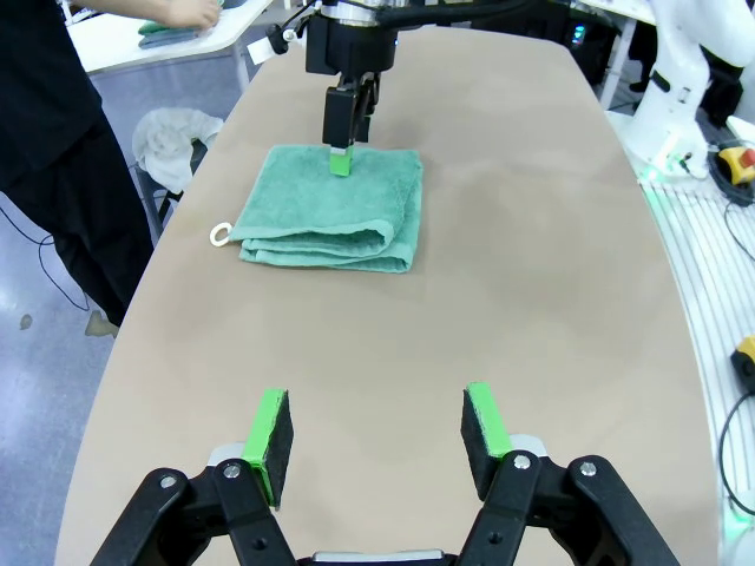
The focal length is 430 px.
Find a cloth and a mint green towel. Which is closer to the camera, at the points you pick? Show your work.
Cloth: pixel (166, 132), depth ≈ 124.2 cm
Mint green towel: pixel (308, 217), depth ≈ 44.8 cm
Compare the depths: 44.8 < 124.2
Closer to the camera: mint green towel
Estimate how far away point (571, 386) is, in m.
0.347
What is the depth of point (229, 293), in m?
0.408
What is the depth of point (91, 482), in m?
0.295
